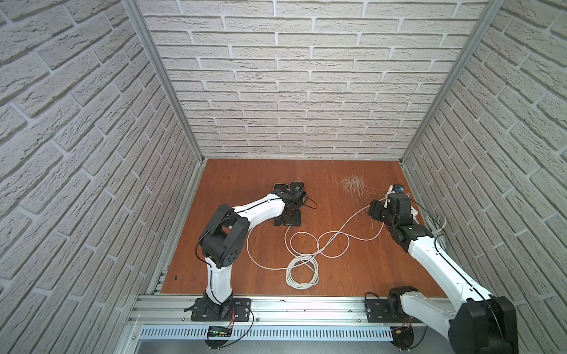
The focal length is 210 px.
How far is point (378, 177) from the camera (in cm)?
116.1
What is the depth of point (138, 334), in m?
0.712
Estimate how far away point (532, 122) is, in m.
0.594
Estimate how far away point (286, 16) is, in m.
0.739
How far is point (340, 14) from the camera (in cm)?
73.3
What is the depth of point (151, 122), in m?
0.836
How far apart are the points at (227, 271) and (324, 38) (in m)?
0.855
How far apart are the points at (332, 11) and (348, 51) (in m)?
0.151
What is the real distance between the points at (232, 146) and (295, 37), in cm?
63.9
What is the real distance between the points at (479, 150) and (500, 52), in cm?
31.6
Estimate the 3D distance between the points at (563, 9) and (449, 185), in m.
0.591
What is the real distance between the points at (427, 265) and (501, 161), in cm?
45.9
